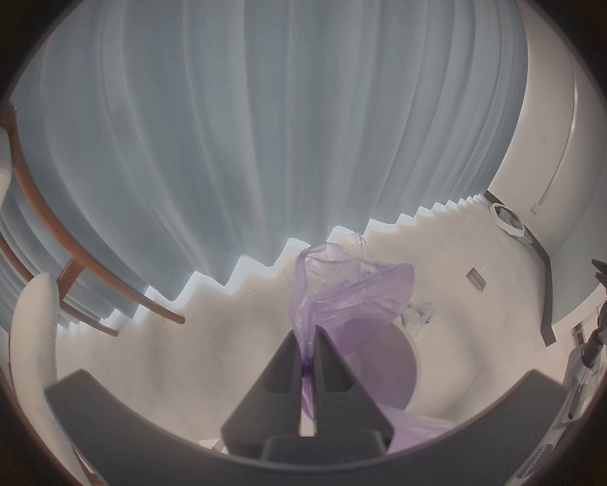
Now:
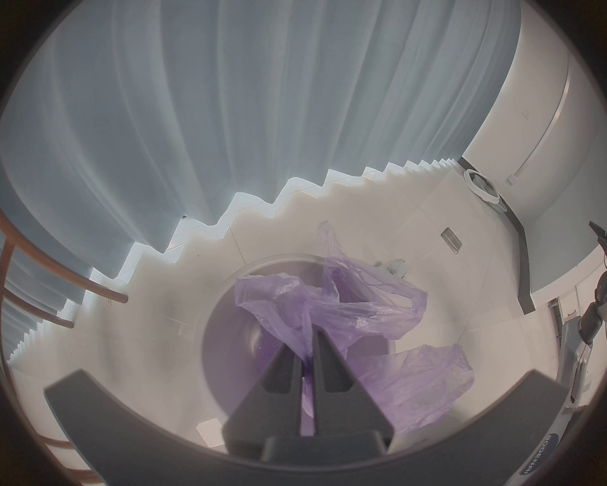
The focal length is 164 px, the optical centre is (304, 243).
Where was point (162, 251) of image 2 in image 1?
[224, 283]
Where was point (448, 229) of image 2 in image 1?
[473, 269]
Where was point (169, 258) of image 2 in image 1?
[227, 289]
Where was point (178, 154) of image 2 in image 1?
[254, 212]
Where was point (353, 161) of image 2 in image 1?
[389, 210]
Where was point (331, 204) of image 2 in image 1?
[369, 249]
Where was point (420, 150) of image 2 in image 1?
[447, 191]
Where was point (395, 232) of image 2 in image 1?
[424, 275]
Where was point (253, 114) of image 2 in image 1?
[313, 180]
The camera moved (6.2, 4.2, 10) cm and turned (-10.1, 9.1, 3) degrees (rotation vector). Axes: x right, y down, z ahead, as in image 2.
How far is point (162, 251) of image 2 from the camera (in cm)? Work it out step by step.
In image 1: (224, 283)
Lens distortion: too large to triangulate
Estimated depth ≈ 38.4 cm
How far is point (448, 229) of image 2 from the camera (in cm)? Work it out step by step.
In image 1: (473, 269)
Lens distortion: too large to triangulate
Estimated depth ≈ 65.3 cm
